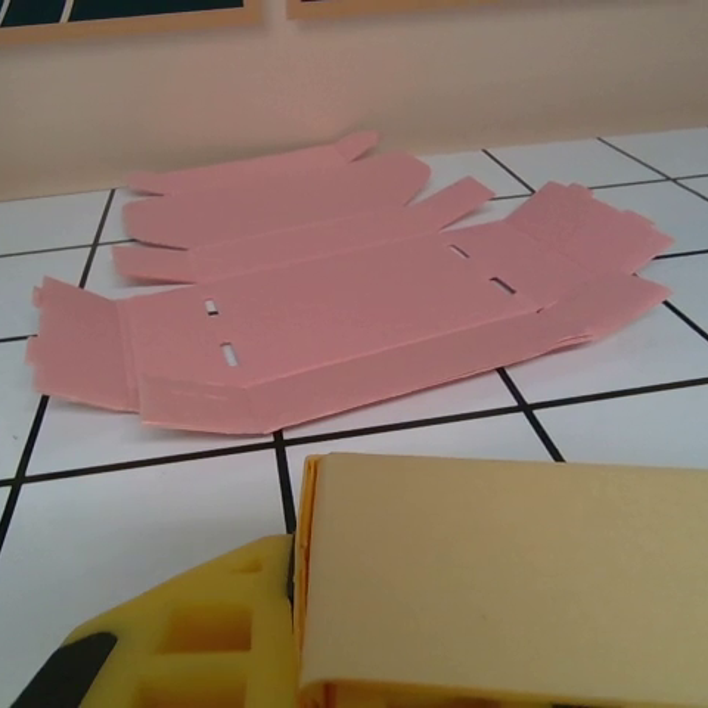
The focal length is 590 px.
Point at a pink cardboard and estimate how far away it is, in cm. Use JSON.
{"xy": [214, 261], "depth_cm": 34.4}
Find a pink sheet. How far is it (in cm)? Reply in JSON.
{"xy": [276, 347], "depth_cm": 27.3}
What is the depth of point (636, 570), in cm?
6.3
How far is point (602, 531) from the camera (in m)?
0.068
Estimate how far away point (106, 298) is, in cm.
31.0
